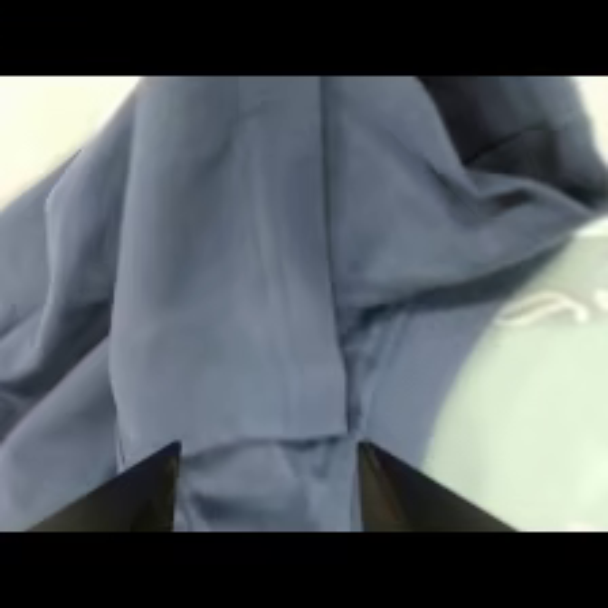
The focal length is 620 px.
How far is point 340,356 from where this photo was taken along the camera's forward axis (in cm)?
22.0

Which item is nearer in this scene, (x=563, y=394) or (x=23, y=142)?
(x=563, y=394)

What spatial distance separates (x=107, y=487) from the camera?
0.508 feet

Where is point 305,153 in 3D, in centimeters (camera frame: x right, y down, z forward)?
(1.3, -5.8, 19.5)

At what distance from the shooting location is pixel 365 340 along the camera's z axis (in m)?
0.22

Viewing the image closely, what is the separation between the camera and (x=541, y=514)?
0.21 meters

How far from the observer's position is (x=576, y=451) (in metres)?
0.19

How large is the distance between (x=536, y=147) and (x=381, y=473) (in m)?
0.10

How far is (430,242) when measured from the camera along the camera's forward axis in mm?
190

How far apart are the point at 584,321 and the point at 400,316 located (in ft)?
0.18

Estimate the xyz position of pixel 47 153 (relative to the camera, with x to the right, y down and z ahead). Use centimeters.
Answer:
(-9.4, -8.0, 27.1)

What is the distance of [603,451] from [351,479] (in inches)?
3.44

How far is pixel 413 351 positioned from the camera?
0.21 meters

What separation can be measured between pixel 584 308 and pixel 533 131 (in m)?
0.05

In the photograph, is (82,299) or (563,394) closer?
(563,394)

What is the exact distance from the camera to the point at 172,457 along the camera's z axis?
0.592 ft

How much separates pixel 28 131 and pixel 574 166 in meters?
0.22

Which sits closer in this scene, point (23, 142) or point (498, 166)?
point (498, 166)

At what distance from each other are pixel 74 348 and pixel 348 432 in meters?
0.13

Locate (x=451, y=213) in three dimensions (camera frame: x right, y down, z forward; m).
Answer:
(0.055, -0.037, 0.183)

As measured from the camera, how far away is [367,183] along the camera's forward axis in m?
0.19
